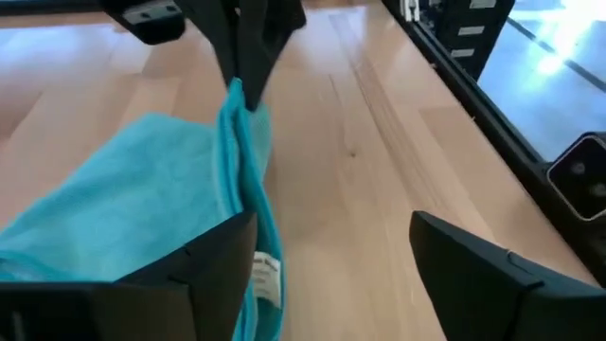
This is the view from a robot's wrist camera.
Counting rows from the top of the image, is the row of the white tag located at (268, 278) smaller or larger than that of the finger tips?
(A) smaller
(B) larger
B
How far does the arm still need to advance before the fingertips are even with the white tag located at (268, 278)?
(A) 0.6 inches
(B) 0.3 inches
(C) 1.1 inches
C
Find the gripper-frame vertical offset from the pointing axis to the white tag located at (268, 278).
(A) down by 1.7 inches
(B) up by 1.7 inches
A
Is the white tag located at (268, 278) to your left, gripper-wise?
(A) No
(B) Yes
B
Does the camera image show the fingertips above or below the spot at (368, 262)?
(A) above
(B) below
A
